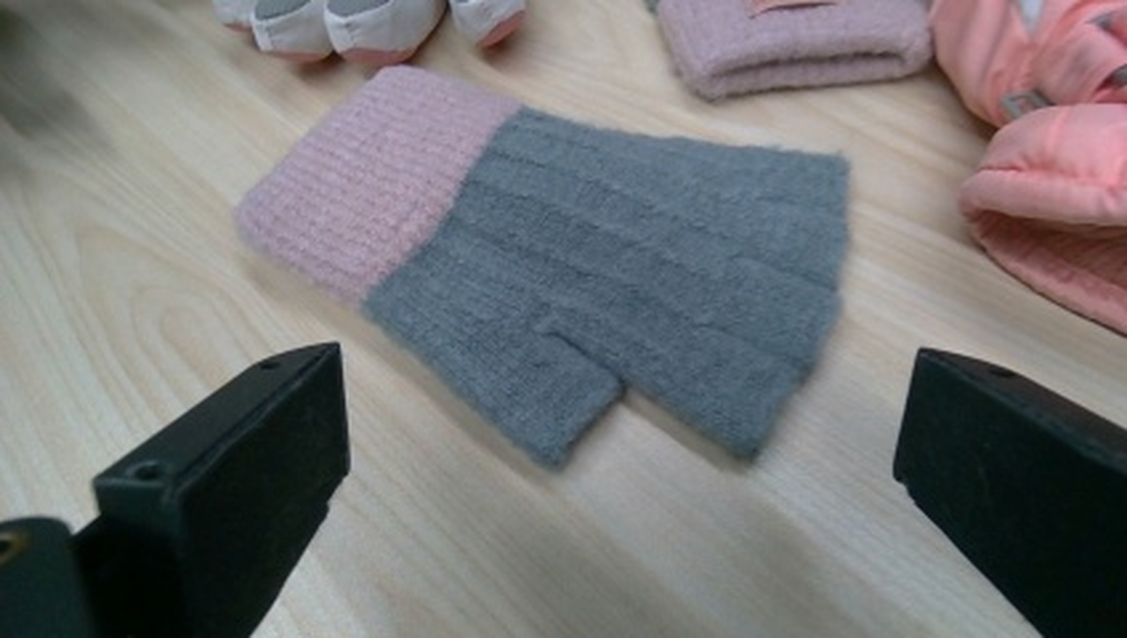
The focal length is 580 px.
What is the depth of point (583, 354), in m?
0.14
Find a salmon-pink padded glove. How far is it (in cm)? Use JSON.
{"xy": [1043, 198], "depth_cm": 12.4}
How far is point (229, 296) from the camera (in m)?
0.17
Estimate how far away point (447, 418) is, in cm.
14.1
